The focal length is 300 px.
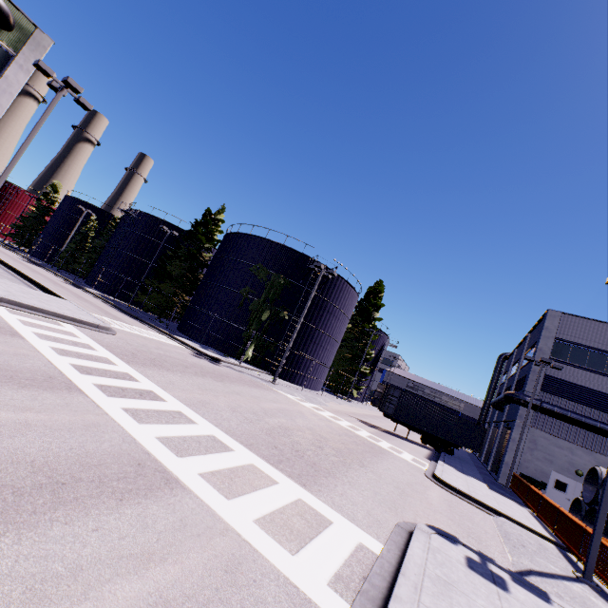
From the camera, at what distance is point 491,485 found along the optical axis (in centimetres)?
2061

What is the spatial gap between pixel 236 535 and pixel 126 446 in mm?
2593

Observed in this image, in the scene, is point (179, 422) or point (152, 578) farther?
point (179, 422)

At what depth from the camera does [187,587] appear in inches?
129

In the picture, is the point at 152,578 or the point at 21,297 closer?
the point at 152,578

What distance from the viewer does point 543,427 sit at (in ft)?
79.0

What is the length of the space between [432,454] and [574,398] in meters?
11.9

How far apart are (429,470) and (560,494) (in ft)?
48.0

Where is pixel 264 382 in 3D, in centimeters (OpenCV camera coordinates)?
(-293, 583, 2261)

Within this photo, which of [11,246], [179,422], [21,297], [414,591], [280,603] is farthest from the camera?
[11,246]

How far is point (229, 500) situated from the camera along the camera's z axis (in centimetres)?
529

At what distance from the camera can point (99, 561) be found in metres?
3.13

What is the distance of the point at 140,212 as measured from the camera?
42375 millimetres

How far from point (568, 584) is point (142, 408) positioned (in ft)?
40.1

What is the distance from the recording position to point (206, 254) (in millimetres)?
44094

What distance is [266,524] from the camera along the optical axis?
16.5ft

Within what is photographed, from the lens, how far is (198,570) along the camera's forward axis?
356 cm

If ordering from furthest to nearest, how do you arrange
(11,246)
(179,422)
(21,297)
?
(11,246), (21,297), (179,422)

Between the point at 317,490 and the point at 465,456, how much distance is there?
33.4 metres

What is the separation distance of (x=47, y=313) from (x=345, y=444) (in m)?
14.2

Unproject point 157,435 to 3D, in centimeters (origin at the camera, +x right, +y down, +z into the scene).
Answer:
(-314, 281, 650)

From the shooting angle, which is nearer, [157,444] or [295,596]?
[295,596]

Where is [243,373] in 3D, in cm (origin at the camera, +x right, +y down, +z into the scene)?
(-443, 512, 2231)
